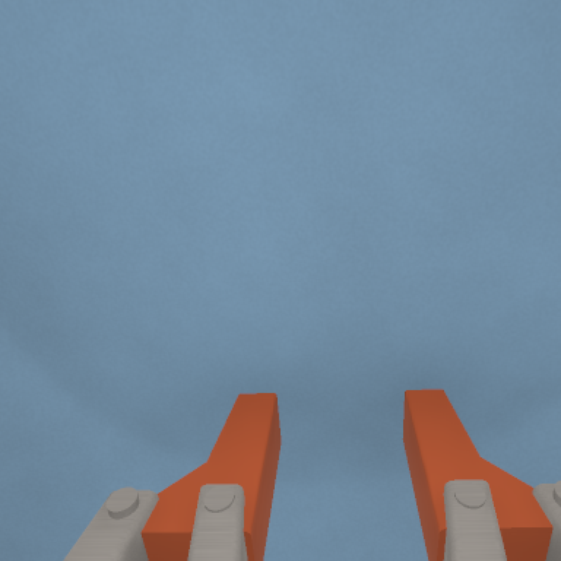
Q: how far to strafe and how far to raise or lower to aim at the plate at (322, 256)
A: Left: 0.004 m and up: 0.036 m.
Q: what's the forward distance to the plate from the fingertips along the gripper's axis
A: 0.008 m.
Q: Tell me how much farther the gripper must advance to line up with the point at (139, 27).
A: 0.009 m.
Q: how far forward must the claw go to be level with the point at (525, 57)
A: 0.007 m.
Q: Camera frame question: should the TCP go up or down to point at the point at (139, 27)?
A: Up.
